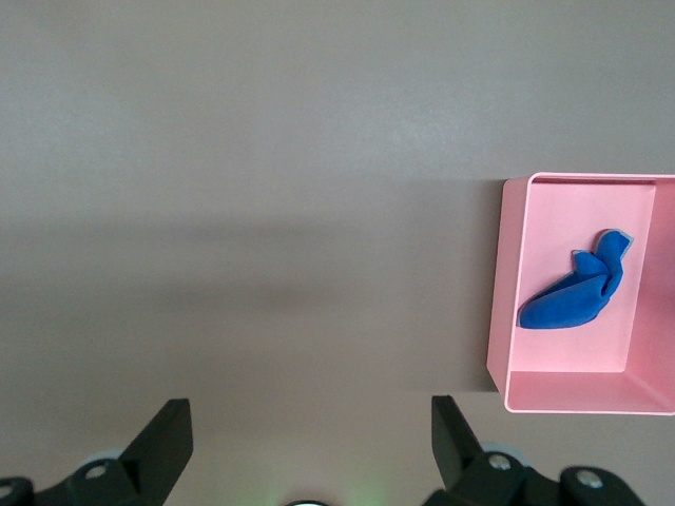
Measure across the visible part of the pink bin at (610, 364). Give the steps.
True size: about 33.4 cm
Edge pixels: (580, 412), (584, 174)
Size in the image = sqrt((584 - 580)^2 + (412 - 174)^2) = 238 px
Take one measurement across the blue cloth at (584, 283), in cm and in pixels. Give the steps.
True size: about 18.2 cm
Edge pixels: (544, 328), (629, 236)
Size in the image = sqrt((629 - 544)^2 + (328 - 236)^2) = 125 px
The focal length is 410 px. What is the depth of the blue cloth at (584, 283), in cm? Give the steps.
Distance from the camera = focal length * true size / size in the image = 410 * 18.2 / 125 = 59.7 cm
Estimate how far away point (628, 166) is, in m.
0.584
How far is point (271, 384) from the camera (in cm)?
66.0
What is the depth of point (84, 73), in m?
0.567
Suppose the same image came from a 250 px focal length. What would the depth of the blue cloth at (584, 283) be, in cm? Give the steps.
Distance from the camera = focal length * true size / size in the image = 250 * 18.2 / 125 = 36.4 cm
